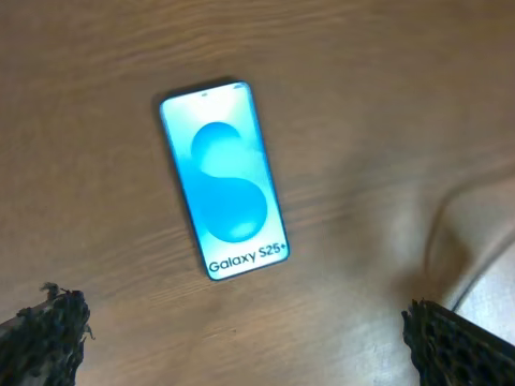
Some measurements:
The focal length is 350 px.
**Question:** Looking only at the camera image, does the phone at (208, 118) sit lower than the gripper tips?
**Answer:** No.

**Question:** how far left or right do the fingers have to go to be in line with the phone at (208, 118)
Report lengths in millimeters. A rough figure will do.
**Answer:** Close to 37 mm left.

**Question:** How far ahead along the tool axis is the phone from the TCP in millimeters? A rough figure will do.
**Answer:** It's 213 mm.

